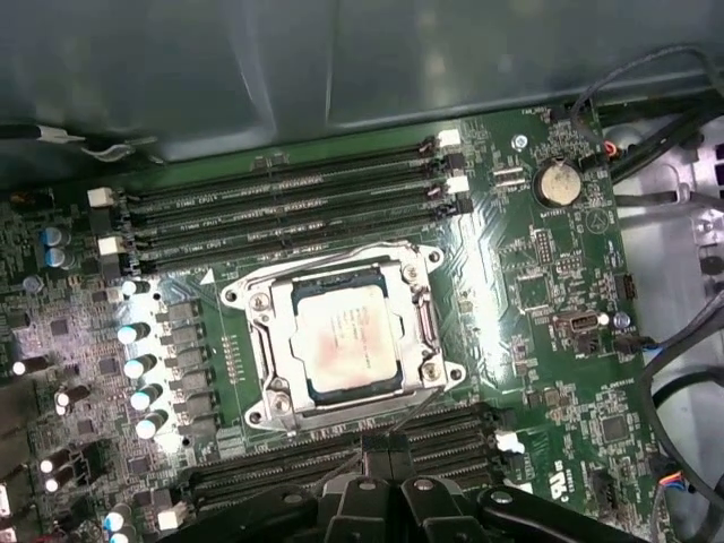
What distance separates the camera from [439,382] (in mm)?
205

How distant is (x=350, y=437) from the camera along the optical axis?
0.667ft

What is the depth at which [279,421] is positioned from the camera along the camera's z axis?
0.660 feet

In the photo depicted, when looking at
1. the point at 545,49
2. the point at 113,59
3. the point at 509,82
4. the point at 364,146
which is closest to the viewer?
the point at 113,59

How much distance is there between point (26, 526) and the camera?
18.4cm

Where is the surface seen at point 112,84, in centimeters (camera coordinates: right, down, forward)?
(-7.3, -5.7, 13.1)

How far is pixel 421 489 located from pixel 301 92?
0.13m

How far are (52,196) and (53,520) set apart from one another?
141 mm

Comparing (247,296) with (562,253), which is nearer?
(247,296)

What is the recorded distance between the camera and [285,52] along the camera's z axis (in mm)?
131

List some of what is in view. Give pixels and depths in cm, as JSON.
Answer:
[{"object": "thin silver metal cpu cover", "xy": [275, 364], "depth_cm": 19.8}, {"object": "dull silver-grey square cpu", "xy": [345, 345], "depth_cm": 19.8}]

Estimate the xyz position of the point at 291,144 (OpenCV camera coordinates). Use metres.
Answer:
(-0.031, -0.060, 0.205)

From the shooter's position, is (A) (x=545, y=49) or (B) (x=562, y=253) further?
(B) (x=562, y=253)

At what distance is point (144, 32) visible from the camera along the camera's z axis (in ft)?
0.36

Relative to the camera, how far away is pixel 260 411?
0.659 feet

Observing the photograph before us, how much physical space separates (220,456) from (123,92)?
0.15m

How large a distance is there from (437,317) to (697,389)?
15.3 cm

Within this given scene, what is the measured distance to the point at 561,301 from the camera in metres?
0.22
